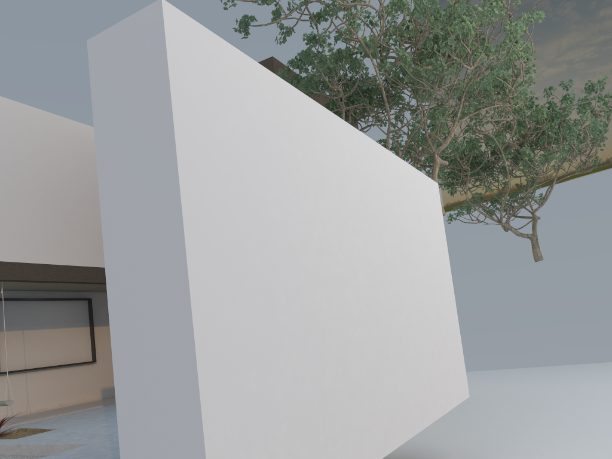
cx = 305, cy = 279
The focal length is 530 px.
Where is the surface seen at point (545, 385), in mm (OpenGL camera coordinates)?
(4562, -2028, -10056)

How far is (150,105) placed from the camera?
7.43 ft

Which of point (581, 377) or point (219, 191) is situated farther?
point (581, 377)

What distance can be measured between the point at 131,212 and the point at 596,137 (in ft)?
43.4

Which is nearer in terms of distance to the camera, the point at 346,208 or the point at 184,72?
the point at 184,72

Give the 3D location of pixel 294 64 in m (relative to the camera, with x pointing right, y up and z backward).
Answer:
(-0.17, 3.35, -8.24)

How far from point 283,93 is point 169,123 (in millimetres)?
1060

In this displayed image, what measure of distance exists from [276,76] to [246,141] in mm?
617

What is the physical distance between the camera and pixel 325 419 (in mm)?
2905

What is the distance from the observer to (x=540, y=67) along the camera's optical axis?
1798cm

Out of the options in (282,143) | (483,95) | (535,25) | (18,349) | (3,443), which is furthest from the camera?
(535,25)

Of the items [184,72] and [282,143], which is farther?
[282,143]

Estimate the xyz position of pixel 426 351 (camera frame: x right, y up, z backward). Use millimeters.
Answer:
(1055, -628, -4621)

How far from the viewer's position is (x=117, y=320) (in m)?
2.33

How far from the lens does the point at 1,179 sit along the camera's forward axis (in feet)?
31.1

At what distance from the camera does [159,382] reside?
7.18ft

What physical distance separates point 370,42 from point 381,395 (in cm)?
497

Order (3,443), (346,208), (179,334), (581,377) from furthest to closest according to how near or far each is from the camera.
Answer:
(581,377)
(3,443)
(346,208)
(179,334)

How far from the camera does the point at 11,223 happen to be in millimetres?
9501

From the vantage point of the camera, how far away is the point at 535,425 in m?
6.81

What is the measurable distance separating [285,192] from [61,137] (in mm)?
9498

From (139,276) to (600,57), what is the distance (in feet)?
61.7

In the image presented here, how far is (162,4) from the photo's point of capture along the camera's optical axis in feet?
7.39
